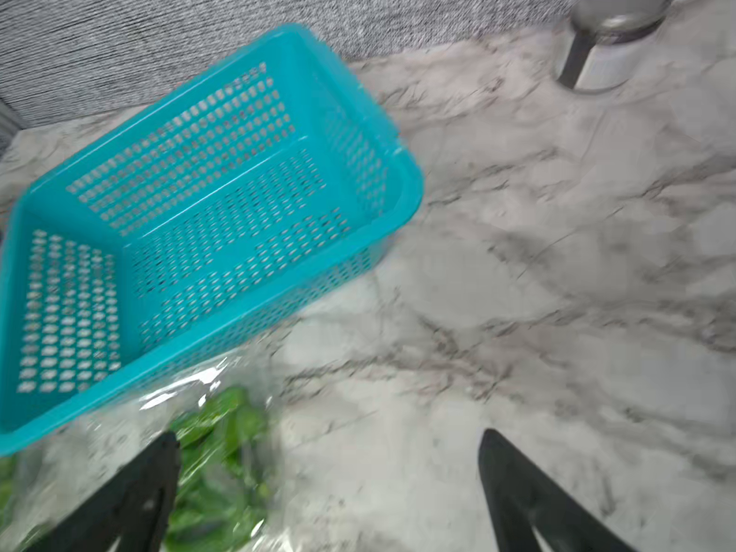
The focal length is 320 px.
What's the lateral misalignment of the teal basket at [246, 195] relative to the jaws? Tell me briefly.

10.6 cm left, roughly.

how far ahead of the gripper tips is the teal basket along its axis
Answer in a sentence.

It's 32.5 cm.

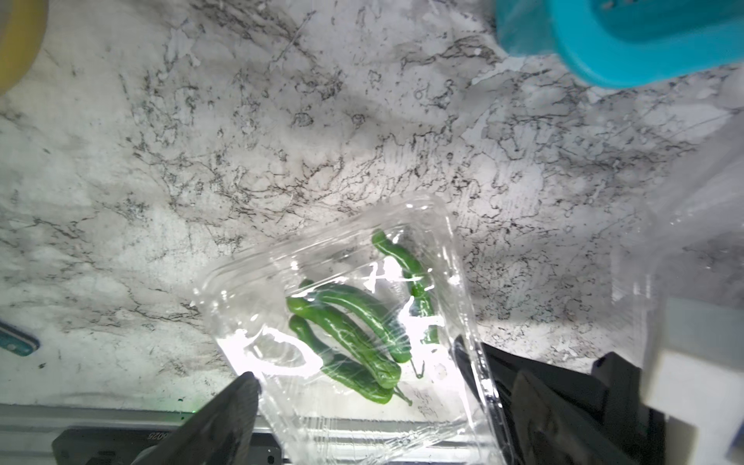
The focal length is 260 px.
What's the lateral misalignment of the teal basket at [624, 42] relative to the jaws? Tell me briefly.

8.4 cm right, roughly.

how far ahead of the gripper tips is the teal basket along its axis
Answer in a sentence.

It's 4.5 cm.

